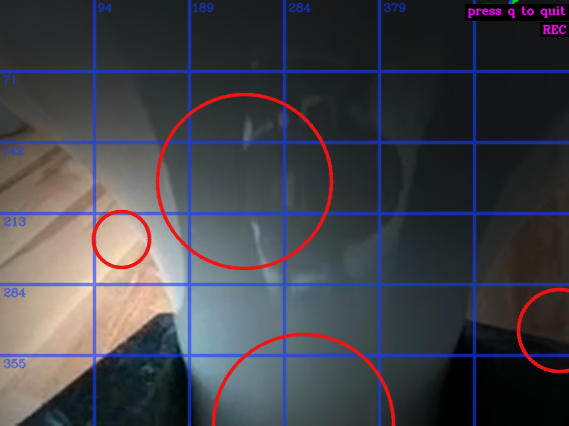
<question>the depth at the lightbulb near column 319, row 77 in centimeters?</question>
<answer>~5.8 centimetres.</answer>
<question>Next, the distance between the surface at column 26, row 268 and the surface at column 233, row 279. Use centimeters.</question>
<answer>~24.7 centimetres.</answer>
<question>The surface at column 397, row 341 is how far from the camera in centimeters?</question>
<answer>~8.1 centimetres.</answer>
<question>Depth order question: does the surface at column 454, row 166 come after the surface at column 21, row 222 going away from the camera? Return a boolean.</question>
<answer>False</answer>
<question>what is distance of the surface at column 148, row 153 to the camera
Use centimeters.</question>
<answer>~6.7 centimetres.</answer>
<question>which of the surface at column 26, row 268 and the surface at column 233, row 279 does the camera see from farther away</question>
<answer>The surface at column 26, row 268.</answer>
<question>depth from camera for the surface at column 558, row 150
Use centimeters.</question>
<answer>~6.8 centimetres.</answer>
